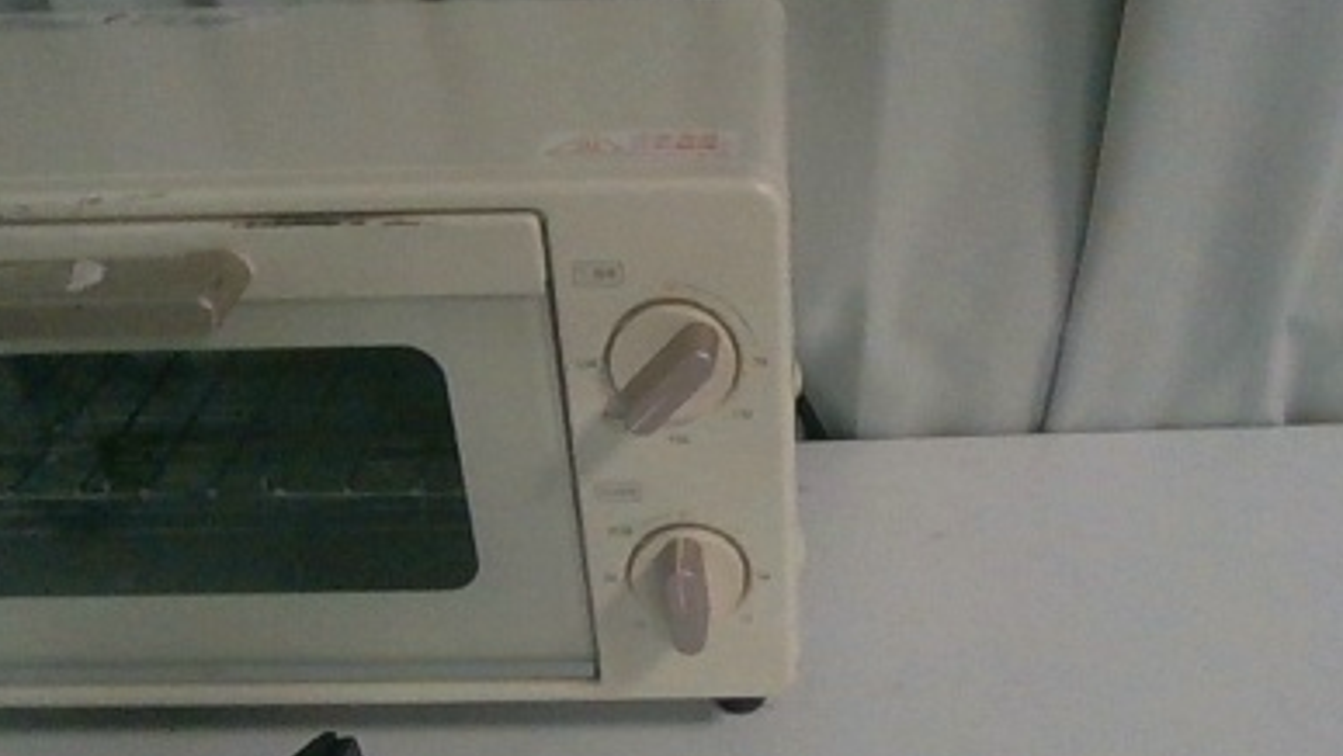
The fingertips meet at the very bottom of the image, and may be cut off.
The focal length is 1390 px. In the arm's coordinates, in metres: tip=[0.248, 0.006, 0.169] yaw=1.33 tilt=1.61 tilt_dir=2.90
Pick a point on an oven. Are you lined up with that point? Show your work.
Oven: pixel (220, 338)
Spot straight below the gripper: below the picture
Offset right in the picture ≈ -0.159 m
Offset up in the picture ≈ 0.270 m
Picture right, in the arm's axes = (cos(yaw), sin(yaw)) = (cos(1.33), sin(1.33)) = (0.238, 0.971)
Picture up, in the arm's axes = (-sin(yaw), cos(yaw)) = (-0.971, 0.238)
Move = offset right * picture right + offset up * picture up = -0.159 * (0.238, 0.971) + 0.270 * (-0.971, 0.238) = (-0.300, -0.090) m
Target = tip + move = (0.248, 0.006) + (-0.300, -0.090) = (-0.052, -0.084) m
Distance to move = sqrt((-0.300)^2 + (-0.090)^2) = 0.313 m
Lined up (within 0.02 m)? 0.313 >= 0.02, so no
